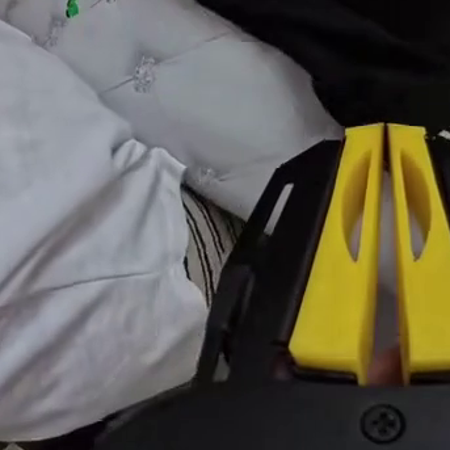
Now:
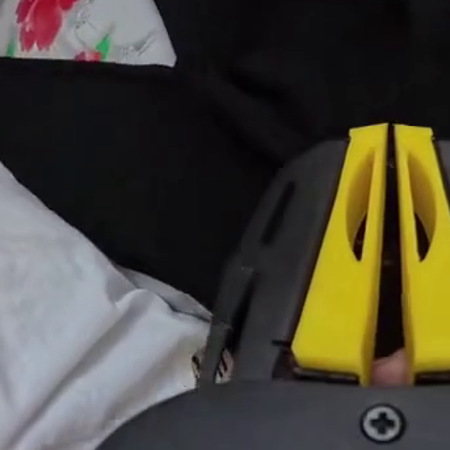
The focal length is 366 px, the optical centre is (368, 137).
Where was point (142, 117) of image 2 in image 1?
out of view
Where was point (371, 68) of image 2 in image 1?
[444, 6]
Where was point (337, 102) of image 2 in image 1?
[403, 26]
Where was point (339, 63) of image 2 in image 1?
out of view
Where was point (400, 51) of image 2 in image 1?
out of view
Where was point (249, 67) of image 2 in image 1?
out of view
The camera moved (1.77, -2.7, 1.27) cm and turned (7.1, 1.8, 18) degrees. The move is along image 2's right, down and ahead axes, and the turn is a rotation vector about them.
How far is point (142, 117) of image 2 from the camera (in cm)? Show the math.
Match in image 1: out of view, so can't triangulate
Estimated depth ≈ 30.2 cm
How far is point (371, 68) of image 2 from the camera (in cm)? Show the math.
Match in image 1: (444, 6)
Lens distortion: too large to triangulate
Estimated depth ≈ 25.9 cm
